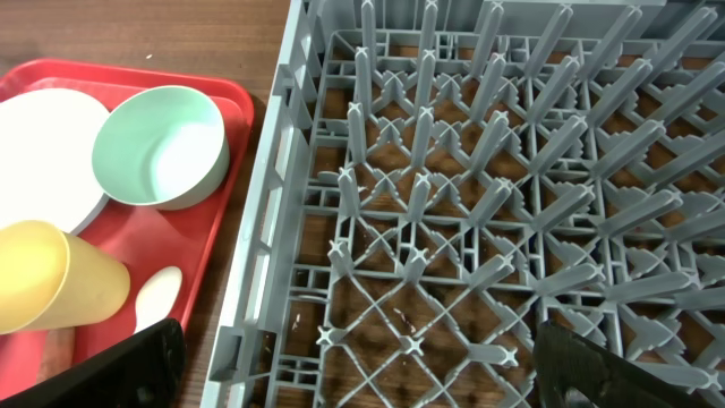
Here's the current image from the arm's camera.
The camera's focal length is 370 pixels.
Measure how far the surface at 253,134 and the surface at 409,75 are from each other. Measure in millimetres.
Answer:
171
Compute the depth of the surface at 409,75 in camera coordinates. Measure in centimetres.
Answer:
38.1
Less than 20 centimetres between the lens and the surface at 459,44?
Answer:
no
